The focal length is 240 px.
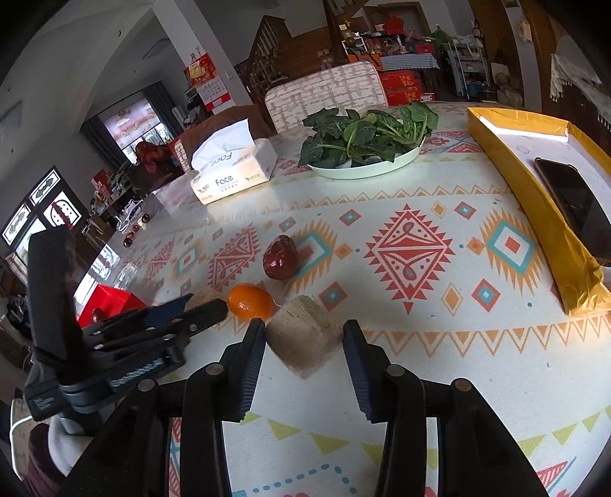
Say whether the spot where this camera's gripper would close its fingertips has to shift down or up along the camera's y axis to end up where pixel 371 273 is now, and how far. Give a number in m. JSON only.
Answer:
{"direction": "up", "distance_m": 0.029}

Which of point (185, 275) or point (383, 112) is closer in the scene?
point (383, 112)

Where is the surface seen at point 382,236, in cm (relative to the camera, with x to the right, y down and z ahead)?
(6.9, -2.4, 19.3)

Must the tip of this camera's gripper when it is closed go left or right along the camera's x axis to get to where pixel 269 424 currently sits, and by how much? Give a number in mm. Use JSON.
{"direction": "left", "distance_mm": 22}

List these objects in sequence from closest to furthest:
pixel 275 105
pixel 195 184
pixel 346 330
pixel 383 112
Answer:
pixel 346 330
pixel 383 112
pixel 195 184
pixel 275 105

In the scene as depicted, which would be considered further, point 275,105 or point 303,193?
point 275,105

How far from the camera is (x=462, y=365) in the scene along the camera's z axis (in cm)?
10.3

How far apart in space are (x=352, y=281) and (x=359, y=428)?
0.348ft

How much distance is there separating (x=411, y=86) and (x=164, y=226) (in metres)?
2.106

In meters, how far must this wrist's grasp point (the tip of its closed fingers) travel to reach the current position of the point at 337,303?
0.047

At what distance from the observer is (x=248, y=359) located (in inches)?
3.35

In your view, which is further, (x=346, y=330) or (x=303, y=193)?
(x=303, y=193)

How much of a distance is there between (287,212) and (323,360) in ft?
0.652

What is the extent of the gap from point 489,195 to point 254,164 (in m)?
0.315

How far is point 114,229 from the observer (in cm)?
341.7

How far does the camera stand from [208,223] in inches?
13.69

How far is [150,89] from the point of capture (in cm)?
428.5

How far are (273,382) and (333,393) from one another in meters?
0.043

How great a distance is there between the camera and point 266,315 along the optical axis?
0.550 feet

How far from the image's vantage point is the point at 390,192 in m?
0.226

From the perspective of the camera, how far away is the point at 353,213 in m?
0.226

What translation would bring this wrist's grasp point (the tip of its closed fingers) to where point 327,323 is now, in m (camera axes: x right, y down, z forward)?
(0.011, -0.008, -0.018)

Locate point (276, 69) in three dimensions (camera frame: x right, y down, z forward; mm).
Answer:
(-422, -3186, 2858)

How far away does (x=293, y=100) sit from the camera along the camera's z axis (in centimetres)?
67.2

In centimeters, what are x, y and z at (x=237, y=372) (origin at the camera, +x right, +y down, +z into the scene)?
(-2.3, 4.0, 7.7)

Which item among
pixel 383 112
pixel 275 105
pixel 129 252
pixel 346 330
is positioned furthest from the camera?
pixel 275 105

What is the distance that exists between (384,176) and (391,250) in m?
0.118
